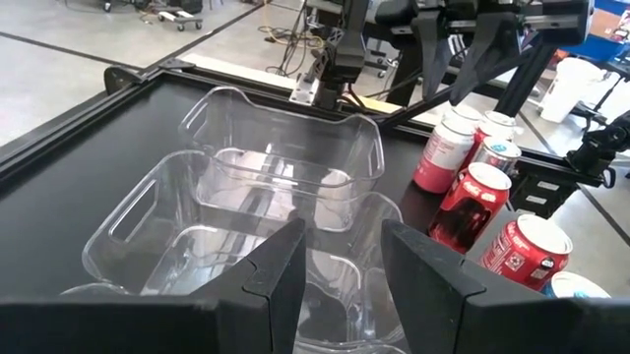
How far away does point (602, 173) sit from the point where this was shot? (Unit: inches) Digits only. 27.4
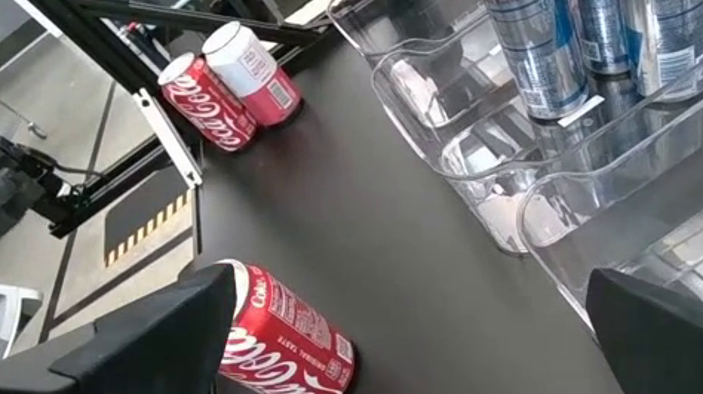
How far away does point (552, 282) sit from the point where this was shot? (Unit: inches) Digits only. 12.6
